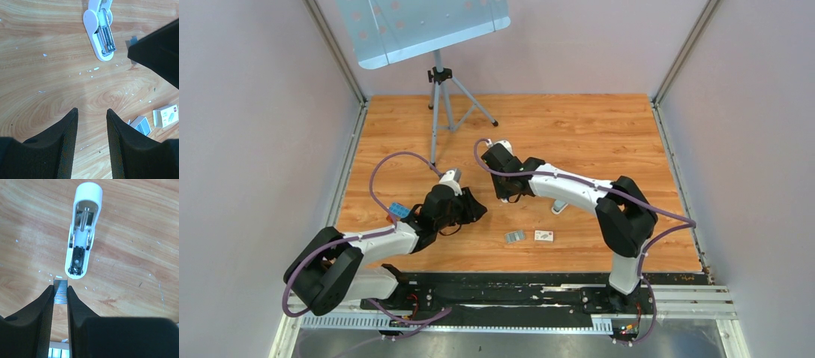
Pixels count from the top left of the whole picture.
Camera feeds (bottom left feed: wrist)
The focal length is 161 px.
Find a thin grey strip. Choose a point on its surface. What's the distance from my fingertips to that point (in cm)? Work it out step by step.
Where the fingertips would meet: at (60, 288), depth ~ 14.9 cm
Thin grey strip: at (60, 282), depth ~ 14.6 cm
Ahead = object depth - fingertip depth = 14.6 - 14.9 = -0.3 cm
Right of the fingertips ~ 0.0 cm
Down from the fingertips ~ -0.6 cm
Distance = sqrt(ahead**2 + right**2 + down**2) = sqrt((-0.3)**2 + 0.0**2 + (-0.6)**2) = 0.7 cm
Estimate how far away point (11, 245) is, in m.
0.204
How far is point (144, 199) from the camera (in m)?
0.179
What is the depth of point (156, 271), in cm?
20.0
